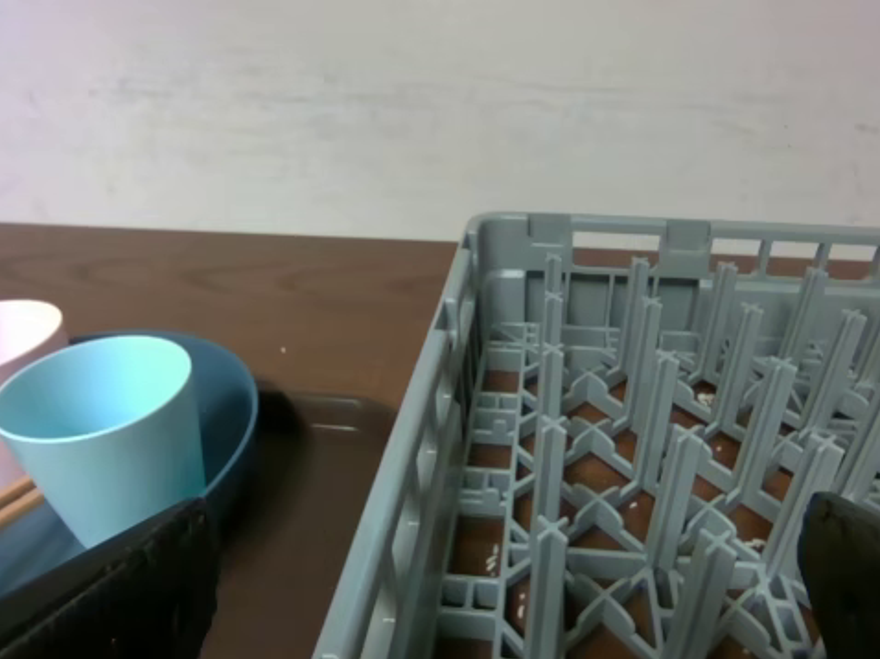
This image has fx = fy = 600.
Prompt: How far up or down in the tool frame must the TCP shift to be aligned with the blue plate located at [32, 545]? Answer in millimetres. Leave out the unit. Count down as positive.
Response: 141

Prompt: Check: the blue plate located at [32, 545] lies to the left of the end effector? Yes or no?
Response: Yes.

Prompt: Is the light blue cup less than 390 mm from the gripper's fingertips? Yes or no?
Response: Yes.

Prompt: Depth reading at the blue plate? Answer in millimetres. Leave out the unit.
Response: 283

